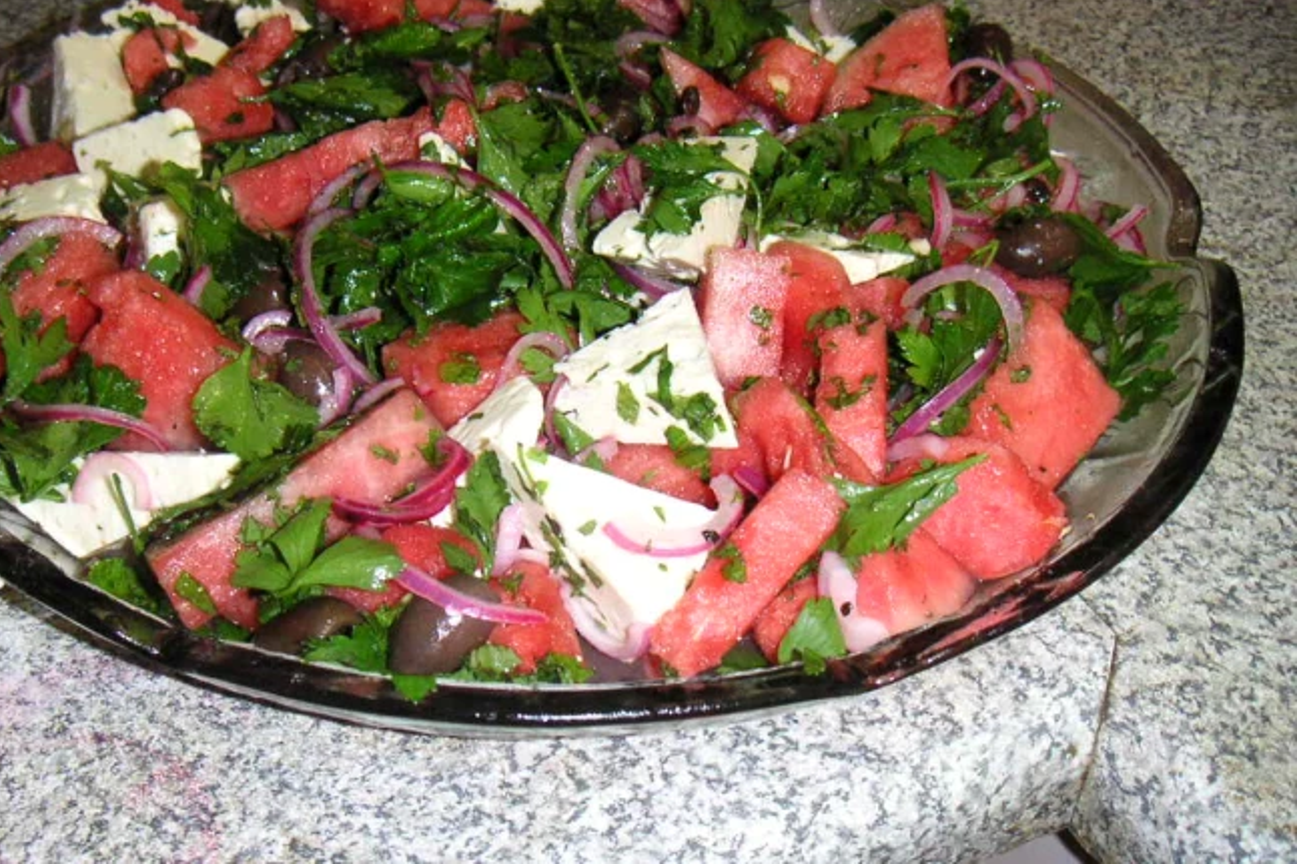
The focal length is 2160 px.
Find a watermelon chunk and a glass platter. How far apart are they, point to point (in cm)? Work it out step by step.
Watermelon chunk: pixel (315, 476), depth ~ 53.7 cm
Glass platter: pixel (339, 694), depth ~ 49.2 cm
Difference in the image plane ~ 4.7 cm
Depth difference = 53.7 - 49.2 = 4.5 cm
Total distance = sqrt(difference in the image plane**2 + depth difference**2) = sqrt(4.7**2 + 4.5**2) = 6.5 cm
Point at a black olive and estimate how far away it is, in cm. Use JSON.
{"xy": [438, 632], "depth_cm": 50.3}
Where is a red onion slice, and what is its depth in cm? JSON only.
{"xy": [315, 303], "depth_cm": 58.6}
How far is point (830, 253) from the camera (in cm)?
60.3
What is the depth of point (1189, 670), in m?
0.586
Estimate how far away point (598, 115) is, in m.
0.654
